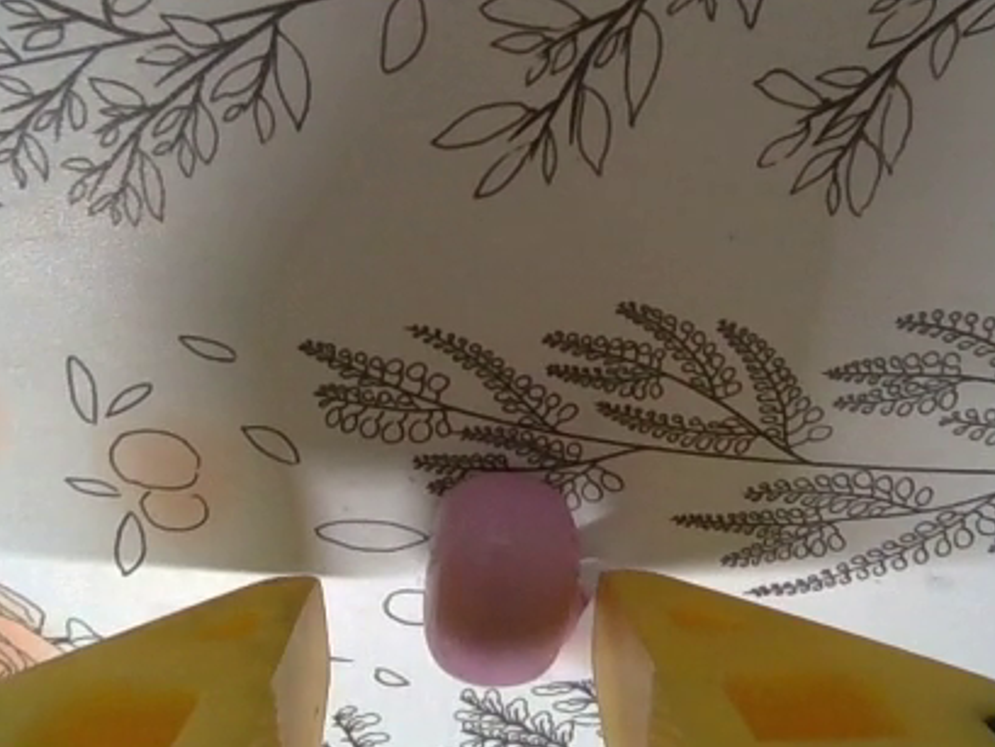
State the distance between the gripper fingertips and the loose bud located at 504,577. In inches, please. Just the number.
0.3
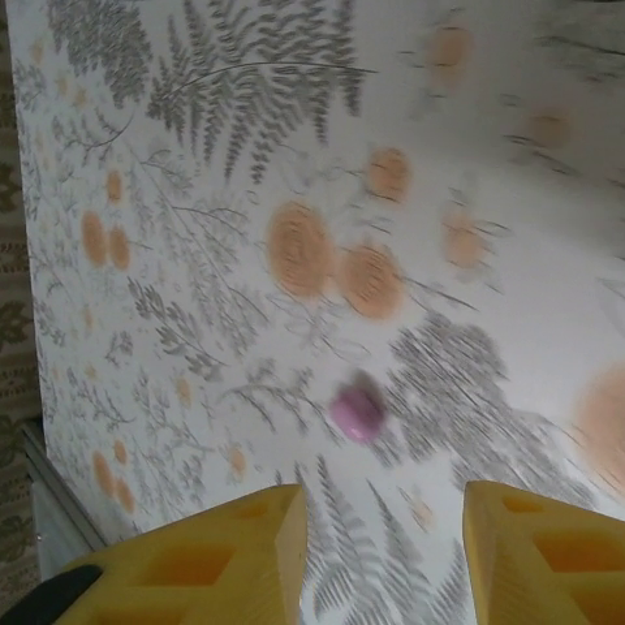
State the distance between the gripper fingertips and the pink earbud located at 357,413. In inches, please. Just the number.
4.0
